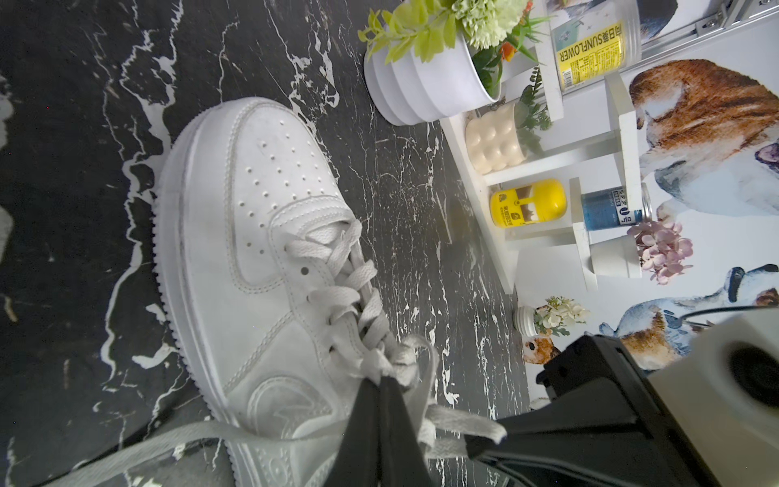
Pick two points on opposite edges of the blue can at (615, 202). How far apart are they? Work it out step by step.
Physical size ≈ 5.9 cm
Edges: (614, 188), (619, 226)
Size in pixels = √((619 − 614)² + (226 − 188)²) = 38 px
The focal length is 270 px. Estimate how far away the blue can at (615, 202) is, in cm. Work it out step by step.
Distance from the camera = focal length × physical size / size in pixels = 270 × 5.9 / 38 = 41.9 cm
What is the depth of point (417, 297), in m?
0.330
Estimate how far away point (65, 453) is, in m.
0.113
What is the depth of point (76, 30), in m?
0.131
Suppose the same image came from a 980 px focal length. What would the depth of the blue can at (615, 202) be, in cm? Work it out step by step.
Distance from the camera = focal length × physical size / size in pixels = 980 × 5.9 / 38 = 152.2 cm
